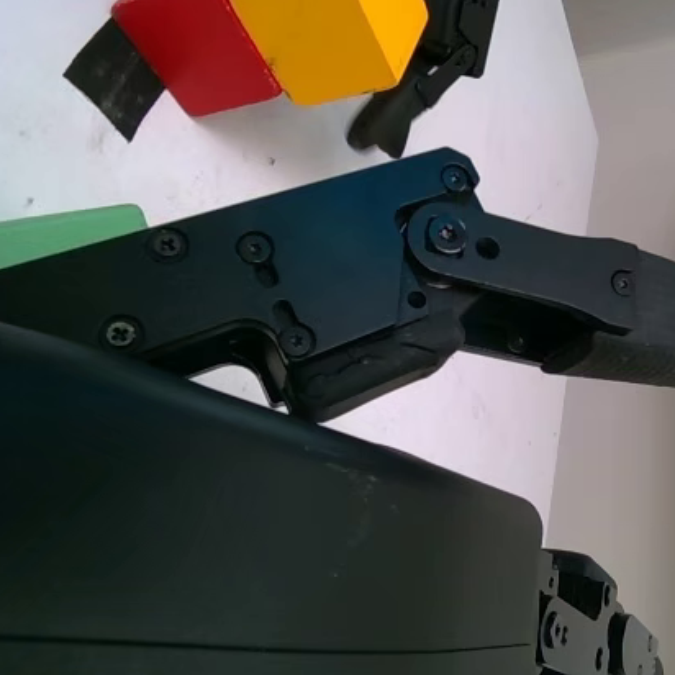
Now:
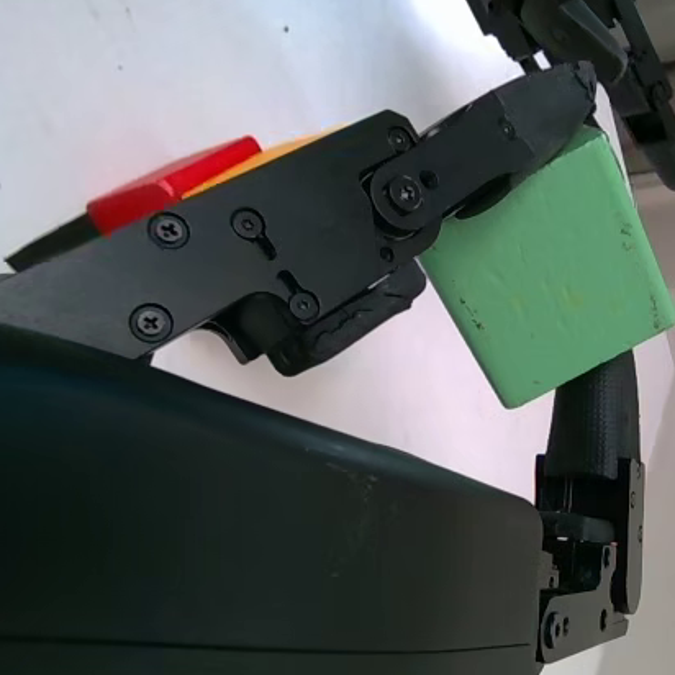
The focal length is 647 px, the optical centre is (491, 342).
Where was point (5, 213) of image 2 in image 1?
[46, 26]
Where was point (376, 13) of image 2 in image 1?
out of view
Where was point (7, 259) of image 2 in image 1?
[63, 76]
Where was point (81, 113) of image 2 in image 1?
out of view
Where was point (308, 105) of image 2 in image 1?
out of view
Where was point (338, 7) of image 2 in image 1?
out of view
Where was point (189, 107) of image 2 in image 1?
out of view
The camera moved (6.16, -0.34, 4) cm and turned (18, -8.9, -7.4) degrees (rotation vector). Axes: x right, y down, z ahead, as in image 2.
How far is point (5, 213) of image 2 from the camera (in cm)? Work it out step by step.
Match in image 1: (46, 26)
Lens distortion: too large to triangulate
Depth by eye ≈ 21.1 cm
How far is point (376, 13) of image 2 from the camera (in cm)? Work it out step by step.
Match in image 1: out of view, so can't triangulate
Depth by eye ≈ 39.1 cm
